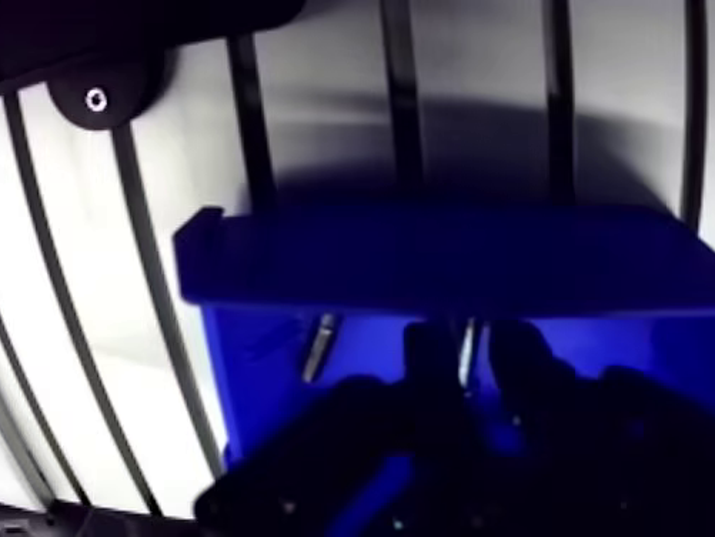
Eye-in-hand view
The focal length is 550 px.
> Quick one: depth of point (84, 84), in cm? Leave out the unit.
16.1
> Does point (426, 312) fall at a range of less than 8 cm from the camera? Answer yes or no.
No.
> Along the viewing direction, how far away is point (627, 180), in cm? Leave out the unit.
16.8
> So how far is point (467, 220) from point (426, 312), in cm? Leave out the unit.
5.7
